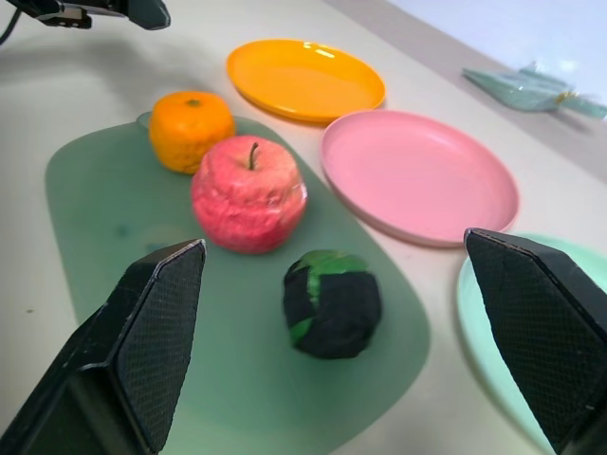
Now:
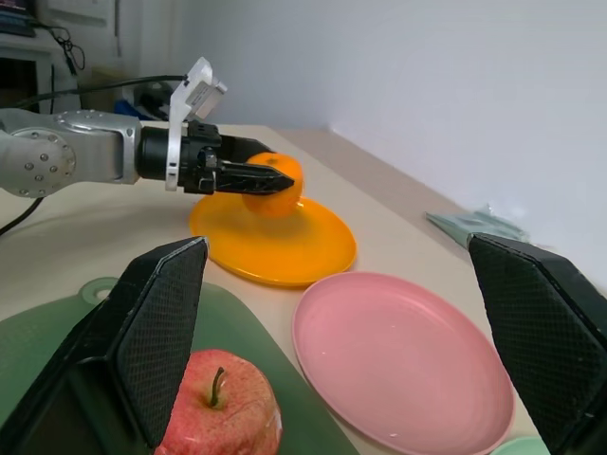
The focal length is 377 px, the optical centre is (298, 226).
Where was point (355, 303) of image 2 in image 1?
[380, 137]
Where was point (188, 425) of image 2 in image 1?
[232, 173]
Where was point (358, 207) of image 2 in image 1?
[392, 62]
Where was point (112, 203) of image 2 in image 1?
[154, 52]
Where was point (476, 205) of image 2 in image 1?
[522, 62]
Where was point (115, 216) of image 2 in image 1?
[158, 63]
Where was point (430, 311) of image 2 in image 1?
[451, 146]
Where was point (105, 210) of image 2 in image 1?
[149, 58]
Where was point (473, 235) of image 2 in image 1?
on the gripper
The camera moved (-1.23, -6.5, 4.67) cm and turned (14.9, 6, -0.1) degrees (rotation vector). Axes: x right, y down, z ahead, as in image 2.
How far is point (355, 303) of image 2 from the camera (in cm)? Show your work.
In image 1: (380, 137)
Lens distortion: small
Corrected for the turn = (380, 137) rotated by (-14.9, -6, 0.1) degrees = (338, 237)
Disparity in y = 237 - 303 = -66 px
Pixels from centre = 237 - 226 = 11 px
Depth = (focal length * move down - pixels from centre * move ahead) / disparity = (377 * (-6.5) - 11 * 4.67) / (-66) = (-2450.5 - 51.37) / (-66) = -2501.87 / (-66) = 37.9 cm
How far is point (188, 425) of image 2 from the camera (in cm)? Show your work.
In image 1: (232, 173)
Lens distortion: small
Corrected for the turn = (232, 173) rotated by (-14.9, -6, 0.1) degrees = (190, 271)
Disparity in y = 271 - 425 = -154 px
Pixels from centre = 271 - 226 = 45 px
Depth = (focal length * move down - pixels from centre * move ahead) / disparity = (377 * (-6.5) - 45 * 4.67) / (-154) = (-2450.5 - 210.15) / (-154) = -2660.65 / (-154) = 17.3 cm
